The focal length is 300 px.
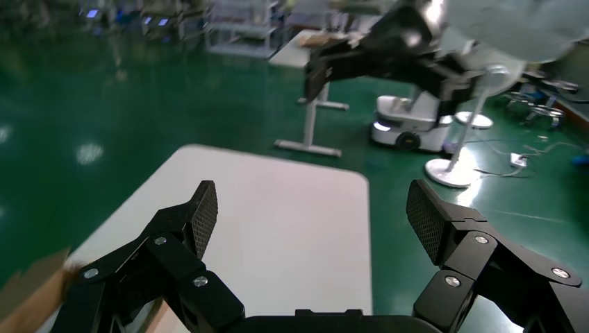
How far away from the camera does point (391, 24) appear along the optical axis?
50.9 cm

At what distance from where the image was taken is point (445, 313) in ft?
0.24

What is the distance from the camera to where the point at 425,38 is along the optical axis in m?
0.50
